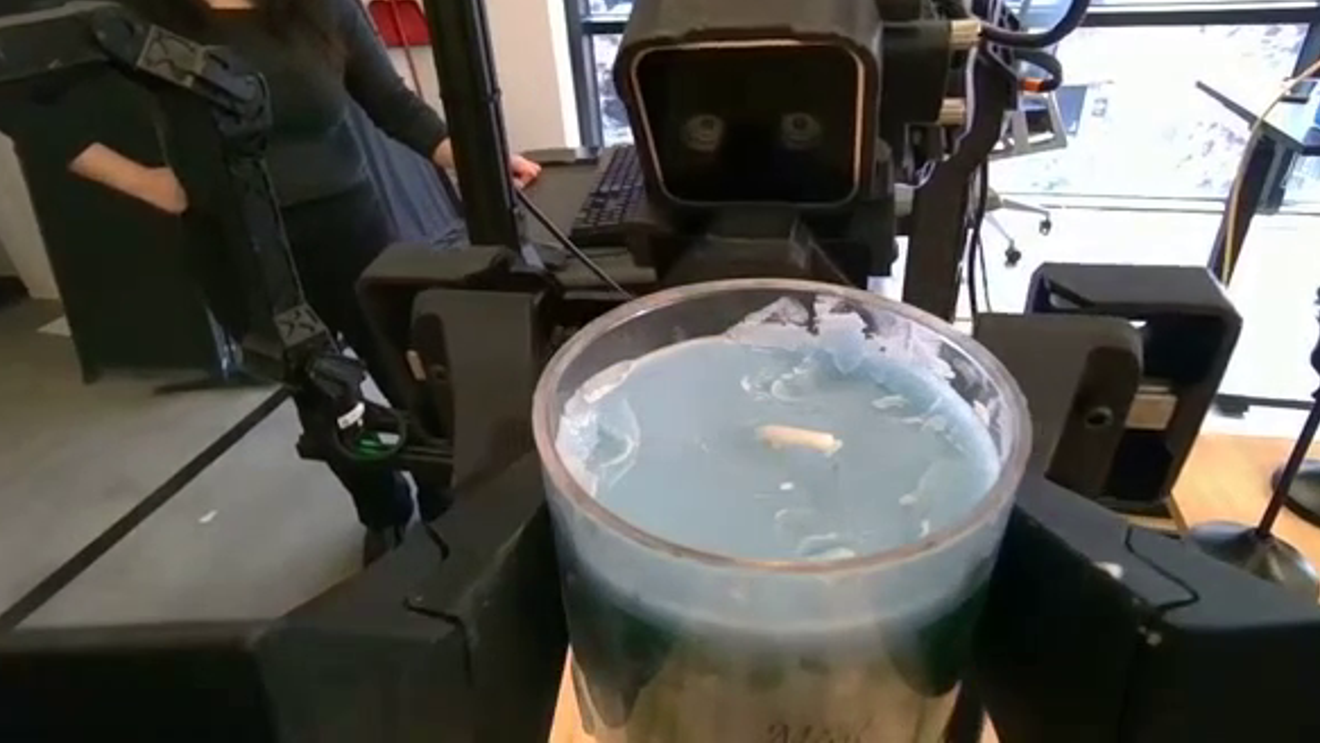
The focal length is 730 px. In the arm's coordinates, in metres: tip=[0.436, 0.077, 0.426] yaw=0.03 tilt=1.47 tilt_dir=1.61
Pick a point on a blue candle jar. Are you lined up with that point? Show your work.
Blue candle jar: at (784, 429)
Spot straight below the gripper: (766, 460)
Error right in the picture ≈ 0.000 m
Error up in the picture ≈ -0.020 m, ignoring height (the point only appears above the landing spot because of the viewpoint)
Picture right, in the arm's axes = (cos(yaw), sin(yaw)) = (cos(0.03), sin(0.03)) = (1.000, 0.030)
Picture up, in the arm's axes = (-sin(yaw), cos(yaw)) = (-0.030, 1.000)
Move = error right × picture right + error up × picture up = 0.000 × (1.000, 0.030) + (-0.020) × (-0.030, 1.000) = (0.001, -0.020) m
Target = tip + move = (0.436, 0.077) + (0.001, -0.020) = (0.437, 0.057) m
Distance to move = √(0.001² + (-0.020)²) = 0.02002 m
Lined up (within 0.02 m)? 0.02002 ≥ 0.02, so no
